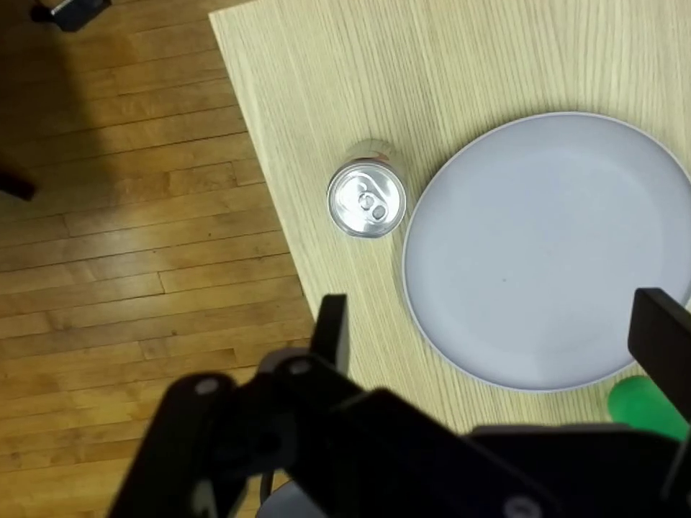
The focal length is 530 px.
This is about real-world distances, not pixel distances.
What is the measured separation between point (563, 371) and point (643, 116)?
24.0 centimetres

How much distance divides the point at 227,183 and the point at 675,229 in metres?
1.025

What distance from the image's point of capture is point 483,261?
1.513ft

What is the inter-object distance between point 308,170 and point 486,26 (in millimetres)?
181

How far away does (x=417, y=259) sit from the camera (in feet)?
1.512

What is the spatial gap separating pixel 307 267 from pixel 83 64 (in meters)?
1.013

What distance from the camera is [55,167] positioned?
1.310m

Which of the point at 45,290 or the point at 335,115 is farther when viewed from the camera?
the point at 45,290

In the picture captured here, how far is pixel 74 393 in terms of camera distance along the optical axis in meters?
1.526

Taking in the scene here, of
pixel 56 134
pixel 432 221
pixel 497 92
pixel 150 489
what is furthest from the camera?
pixel 56 134

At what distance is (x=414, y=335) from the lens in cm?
48.9

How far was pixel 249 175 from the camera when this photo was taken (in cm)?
126.5

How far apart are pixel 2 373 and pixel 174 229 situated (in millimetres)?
671

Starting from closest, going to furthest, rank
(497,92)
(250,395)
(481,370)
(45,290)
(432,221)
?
(250,395)
(497,92)
(432,221)
(481,370)
(45,290)

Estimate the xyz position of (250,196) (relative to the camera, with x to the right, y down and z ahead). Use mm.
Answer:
(-223, -148, 1281)

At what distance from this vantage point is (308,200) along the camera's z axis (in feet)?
1.497

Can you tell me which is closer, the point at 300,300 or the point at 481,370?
the point at 481,370

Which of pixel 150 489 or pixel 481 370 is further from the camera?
pixel 481 370

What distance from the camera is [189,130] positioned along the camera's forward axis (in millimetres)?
1241

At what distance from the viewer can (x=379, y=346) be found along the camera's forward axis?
1.621ft

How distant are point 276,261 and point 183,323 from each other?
30.7cm

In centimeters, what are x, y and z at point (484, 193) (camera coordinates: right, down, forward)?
(11.8, -5.6, 43.9)

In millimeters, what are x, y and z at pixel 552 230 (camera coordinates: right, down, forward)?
(180, -25, 446)
